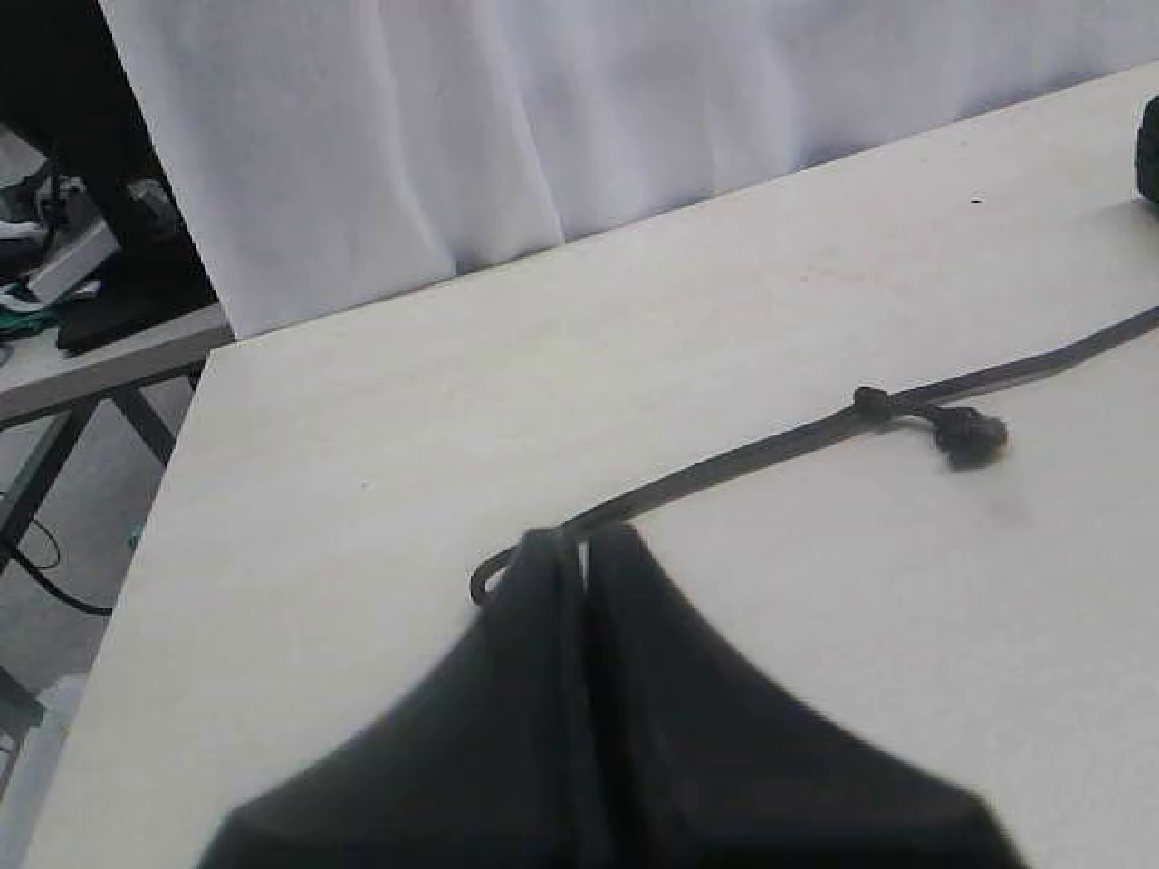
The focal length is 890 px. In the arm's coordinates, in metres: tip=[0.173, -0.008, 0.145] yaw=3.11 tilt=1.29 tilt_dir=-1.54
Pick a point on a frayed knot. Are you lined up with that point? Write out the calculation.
Frayed knot: pixel (973, 437)
Going straight down, the gripper lands: below the image
Offset right in the image ~ 0.137 m
Offset up in the image ~ 0.225 m
Image right, in the arm's axes = (cos(yaw), sin(yaw)) = (cos(3.11), sin(3.11)) = (-1.000, 0.032)
Image up, in the arm's axes = (-sin(yaw), cos(yaw)) = (-0.032, -1.000)
Move = offset right * image right + offset up * image up = 0.137 * (-1.000, 0.032) + 0.225 * (-0.032, -1.000) = (-0.144, -0.221) m
New position = tip + move = (0.173, -0.008) + (-0.144, -0.221) = (0.029, -0.229) m
Length of the move = sqrt((-0.144)**2 + (-0.221)**2) = 0.264 m
Lined up (within 0.02 m)? 0.264 >= 0.02, so no
